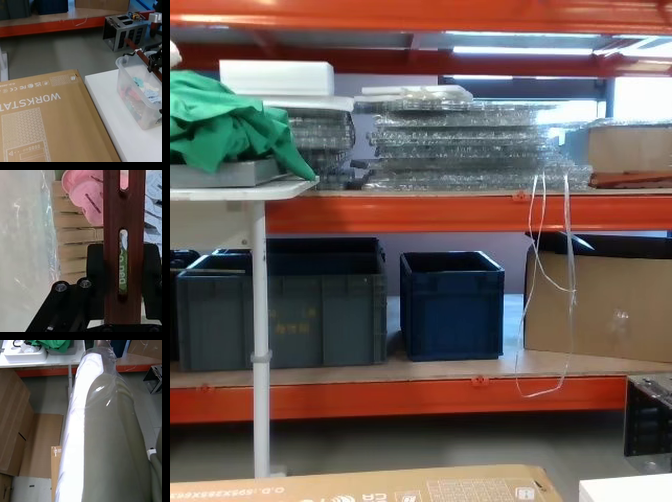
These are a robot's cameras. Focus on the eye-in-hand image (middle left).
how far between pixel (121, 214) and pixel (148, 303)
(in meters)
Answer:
0.045
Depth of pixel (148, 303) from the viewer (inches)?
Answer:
6.3
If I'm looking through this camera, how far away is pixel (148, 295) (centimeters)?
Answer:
15.9
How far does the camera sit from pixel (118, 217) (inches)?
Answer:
6.2
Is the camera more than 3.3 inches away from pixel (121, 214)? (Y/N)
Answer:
Y
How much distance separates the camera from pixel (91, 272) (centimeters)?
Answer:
16.4
